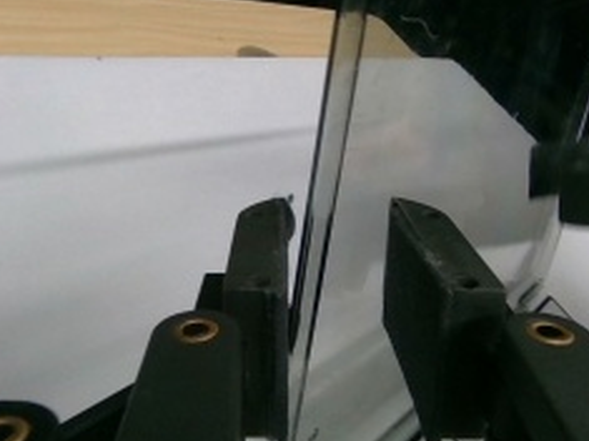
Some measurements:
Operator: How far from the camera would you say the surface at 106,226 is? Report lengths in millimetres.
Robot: 200 mm
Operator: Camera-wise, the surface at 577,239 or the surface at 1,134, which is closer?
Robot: the surface at 1,134
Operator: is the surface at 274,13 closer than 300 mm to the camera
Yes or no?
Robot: no
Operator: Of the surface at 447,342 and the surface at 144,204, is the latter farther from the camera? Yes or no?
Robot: yes
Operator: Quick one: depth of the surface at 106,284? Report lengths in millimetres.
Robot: 185 mm
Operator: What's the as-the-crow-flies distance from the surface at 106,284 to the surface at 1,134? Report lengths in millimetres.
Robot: 73 mm
